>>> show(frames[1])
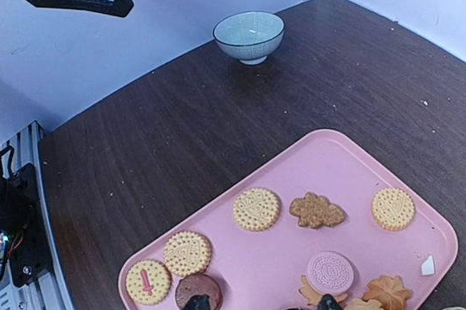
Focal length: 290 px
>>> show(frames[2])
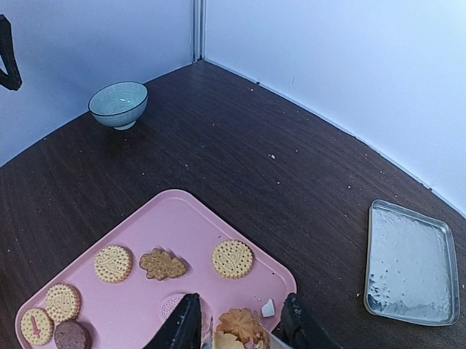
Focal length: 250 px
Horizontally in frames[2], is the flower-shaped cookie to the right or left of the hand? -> left
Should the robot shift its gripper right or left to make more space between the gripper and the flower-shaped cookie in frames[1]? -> left
